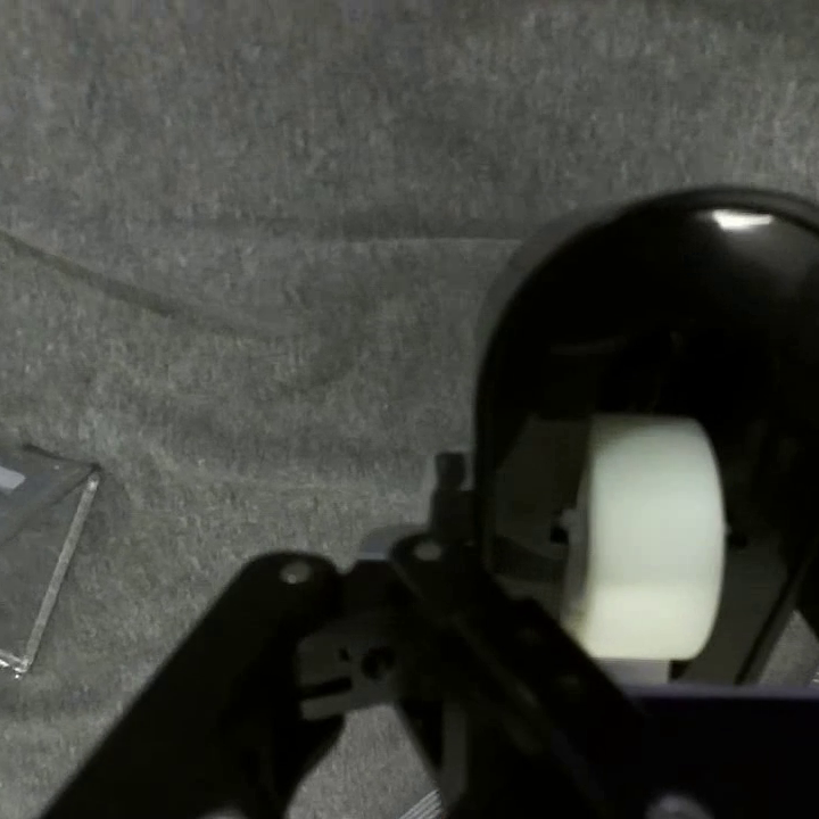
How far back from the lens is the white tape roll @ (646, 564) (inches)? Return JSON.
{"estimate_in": 5.5}
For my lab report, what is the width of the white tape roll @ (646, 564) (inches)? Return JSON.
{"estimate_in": 1.0}
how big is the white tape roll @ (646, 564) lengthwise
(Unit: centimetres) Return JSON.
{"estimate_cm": 4.3}
